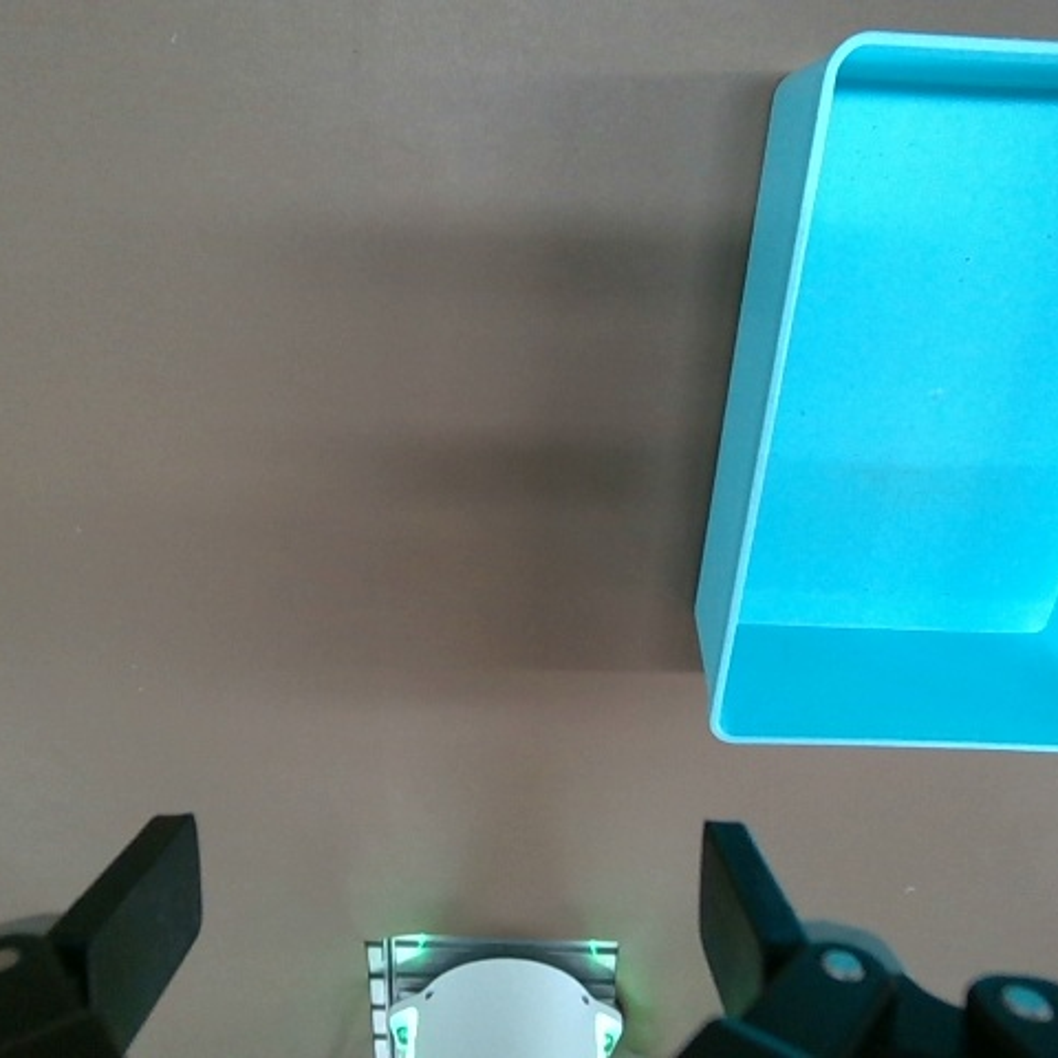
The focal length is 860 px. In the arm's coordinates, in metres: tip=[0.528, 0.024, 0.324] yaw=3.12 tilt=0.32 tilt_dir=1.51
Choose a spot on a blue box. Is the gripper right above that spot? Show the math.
Blue box: pixel (962, 534)
Spot straight below the gripper: (494, 387)
Gap right in the image ≈ 0.273 m
Gap up in the image ≈ -0.091 m
Image right, in the arm's axes = (cos(yaw), sin(yaw)) = (cos(3.12), sin(3.12)) = (-1.000, 0.022)
Image up, in the arm's axes = (-sin(yaw), cos(yaw)) = (-0.022, -1.000)
Move = gap right × image right + gap up × image up = 0.273 × (-1.000, 0.022) + (-0.091) × (-0.022, -1.000) = (-0.271, 0.097) m
New position = tip + move = (0.528, 0.024) + (-0.271, 0.097) = (0.257, 0.121) m
Distance to move = √((-0.271)² + 0.097²) = 0.288 m
Lined up (within 0.02 m)? 0.288 ≥ 0.02, so no
